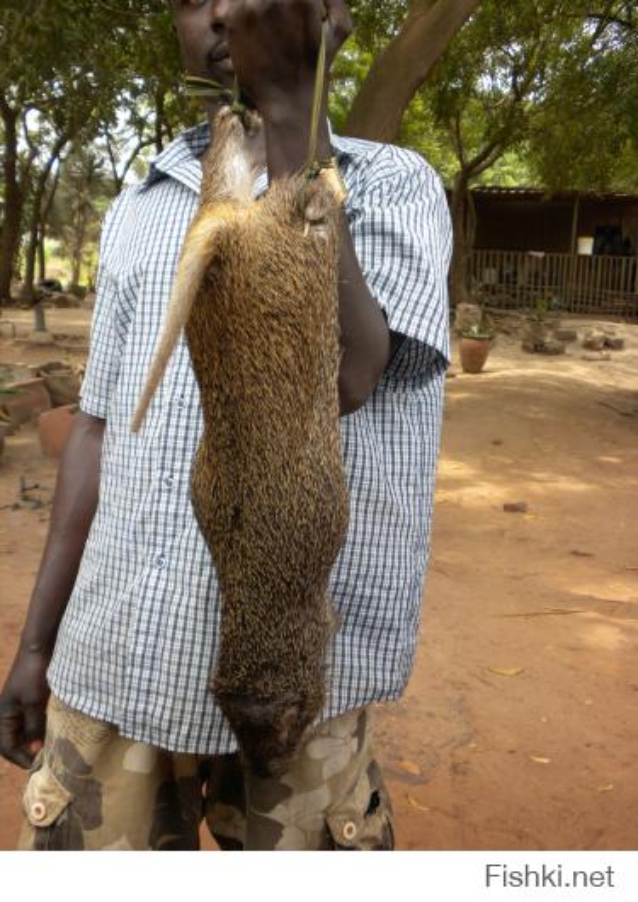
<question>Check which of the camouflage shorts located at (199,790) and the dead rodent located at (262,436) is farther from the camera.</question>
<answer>My answer is the camouflage shorts.</answer>
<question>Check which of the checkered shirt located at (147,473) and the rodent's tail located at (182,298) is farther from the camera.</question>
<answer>My answer is the checkered shirt.</answer>
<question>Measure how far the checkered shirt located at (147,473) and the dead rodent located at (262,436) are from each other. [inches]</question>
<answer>It's about 14.4 in.</answer>
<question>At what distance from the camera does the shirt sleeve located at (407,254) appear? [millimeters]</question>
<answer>Estimated at 1628 mm.</answer>
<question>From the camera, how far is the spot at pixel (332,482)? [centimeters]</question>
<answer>Roughly 146.1 cm.</answer>
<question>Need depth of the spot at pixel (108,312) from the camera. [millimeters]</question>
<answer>It's roughly 1843 mm from the lens.</answer>
